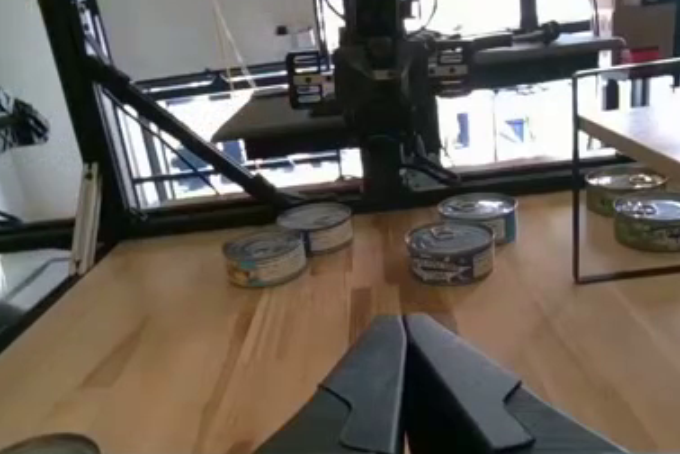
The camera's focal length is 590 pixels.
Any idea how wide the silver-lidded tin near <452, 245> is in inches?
3.1 inches
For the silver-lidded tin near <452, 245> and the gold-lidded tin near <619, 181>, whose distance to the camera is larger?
the gold-lidded tin
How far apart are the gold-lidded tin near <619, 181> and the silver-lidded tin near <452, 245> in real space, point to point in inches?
9.3 inches
